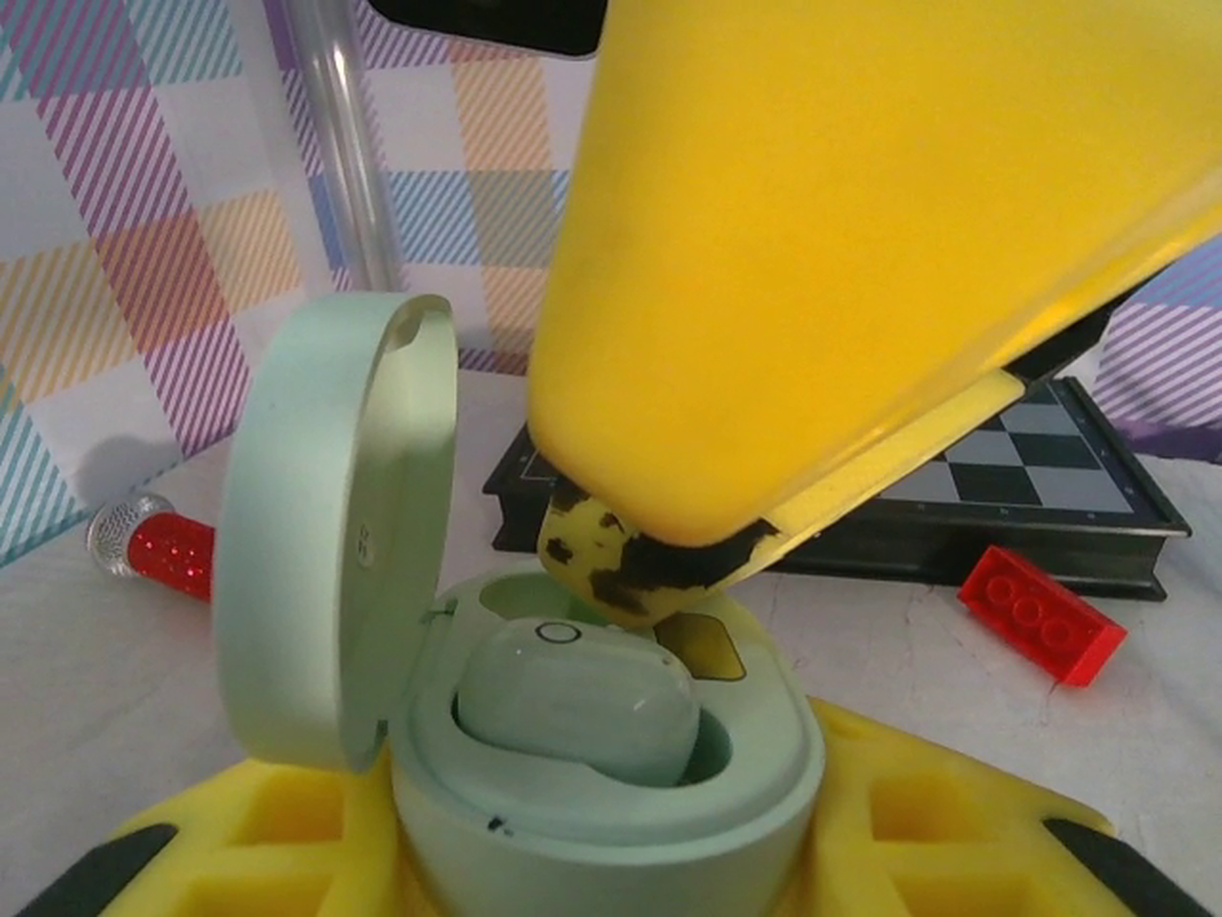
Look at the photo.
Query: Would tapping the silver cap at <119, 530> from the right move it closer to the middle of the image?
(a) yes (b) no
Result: b
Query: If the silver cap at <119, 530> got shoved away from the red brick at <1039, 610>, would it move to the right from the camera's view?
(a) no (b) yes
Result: a
